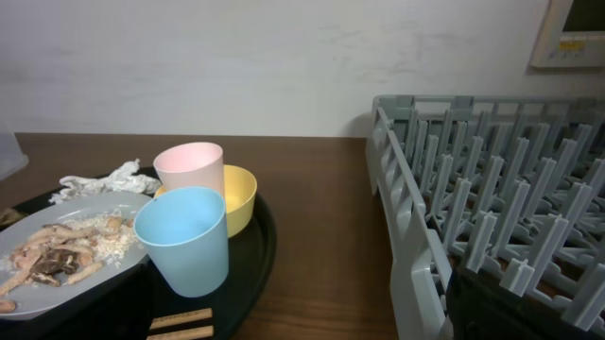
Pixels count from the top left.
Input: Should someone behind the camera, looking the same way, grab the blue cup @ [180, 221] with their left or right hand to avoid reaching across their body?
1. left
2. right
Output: 1
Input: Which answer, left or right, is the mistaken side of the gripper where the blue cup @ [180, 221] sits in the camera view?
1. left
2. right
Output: 2
